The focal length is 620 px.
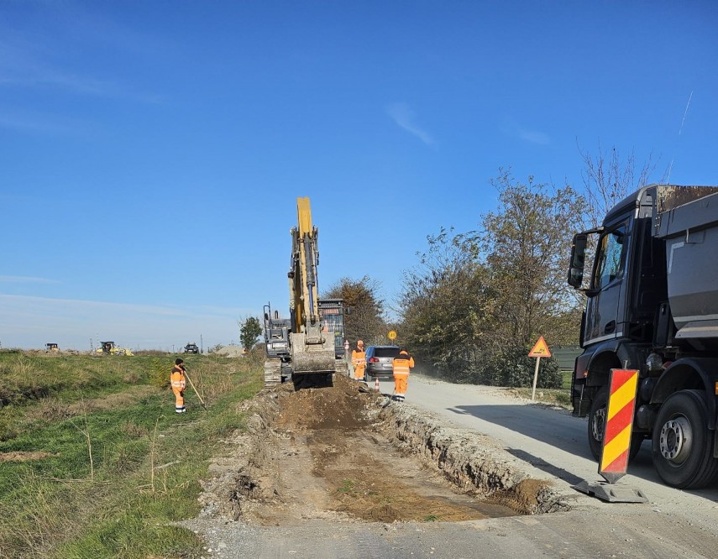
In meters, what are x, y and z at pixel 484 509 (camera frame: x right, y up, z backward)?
(1.58, -2.89, -7.73)

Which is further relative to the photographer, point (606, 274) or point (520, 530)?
point (606, 274)

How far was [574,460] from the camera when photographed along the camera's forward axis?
30.7 ft

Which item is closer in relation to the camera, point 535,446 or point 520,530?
point 520,530

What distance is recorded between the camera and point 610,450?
7.06m

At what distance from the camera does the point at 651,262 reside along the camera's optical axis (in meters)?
8.67

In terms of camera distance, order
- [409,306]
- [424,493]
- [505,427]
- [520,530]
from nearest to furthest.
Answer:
[520,530] → [424,493] → [505,427] → [409,306]

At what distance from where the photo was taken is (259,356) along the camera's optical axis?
2037 inches

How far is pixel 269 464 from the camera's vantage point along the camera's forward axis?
11.2 meters

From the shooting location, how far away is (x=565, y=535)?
559 centimetres

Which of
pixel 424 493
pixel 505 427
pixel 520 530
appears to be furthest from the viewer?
pixel 505 427

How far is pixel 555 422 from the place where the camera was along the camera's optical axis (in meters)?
14.2

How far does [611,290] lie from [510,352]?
64.1 ft

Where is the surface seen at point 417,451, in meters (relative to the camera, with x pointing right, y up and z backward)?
(1.15, -3.38, -12.06)

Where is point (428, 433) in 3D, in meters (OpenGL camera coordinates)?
(1.39, -3.08, -12.33)

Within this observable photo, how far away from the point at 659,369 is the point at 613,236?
2.46 meters

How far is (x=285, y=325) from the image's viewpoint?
31328 mm

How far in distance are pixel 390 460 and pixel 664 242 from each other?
634 cm

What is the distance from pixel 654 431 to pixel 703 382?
3.57ft

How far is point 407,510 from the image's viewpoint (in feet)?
25.4

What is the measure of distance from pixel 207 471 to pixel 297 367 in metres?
8.51

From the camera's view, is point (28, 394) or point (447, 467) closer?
point (447, 467)

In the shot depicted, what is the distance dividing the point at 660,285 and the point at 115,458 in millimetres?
9987
